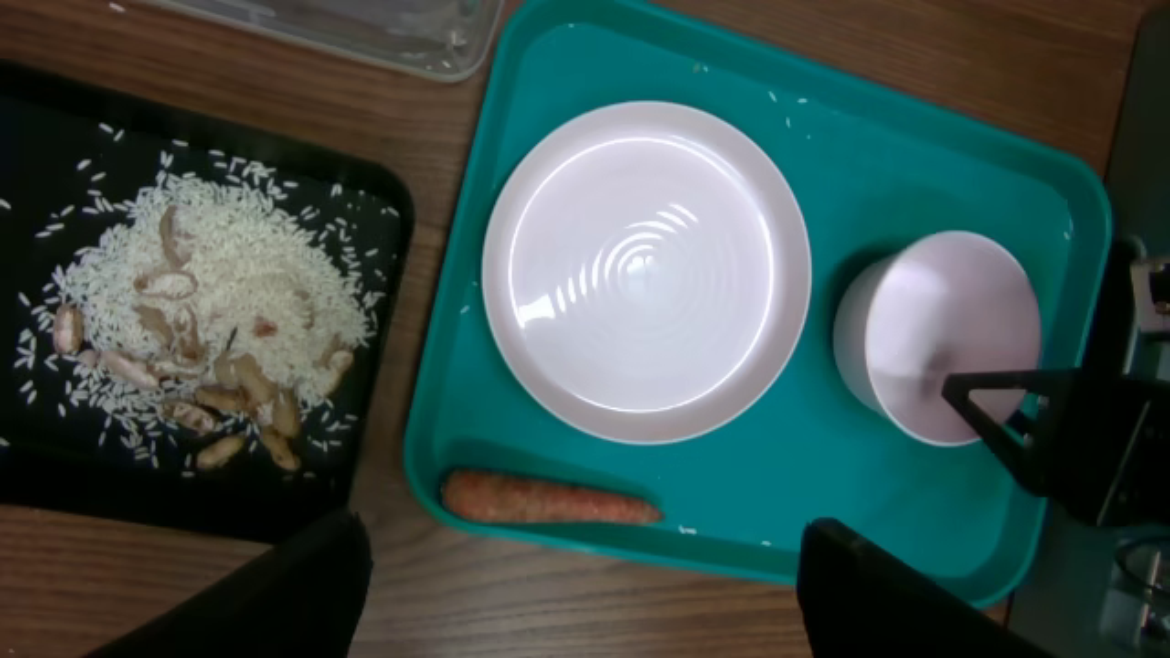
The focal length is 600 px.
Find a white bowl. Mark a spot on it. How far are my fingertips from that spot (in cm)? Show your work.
Where the fingertips would meet: pixel (581, 542), depth ≈ 9.5 cm
White bowl: pixel (936, 311), depth ≈ 37.5 cm
Forward = object depth − fingertip depth = 37.5 − 9.5 = 28.0 cm
Right of the fingertips ≈ 22.3 cm
Down from the fingertips ≈ -4.7 cm
Straight-line distance = √(forward² + right² + down²) = √(28.0² + 22.3² + (-4.7)²) = 36.1 cm
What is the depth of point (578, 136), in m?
0.321
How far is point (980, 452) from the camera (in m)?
0.397
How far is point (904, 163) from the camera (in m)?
0.373
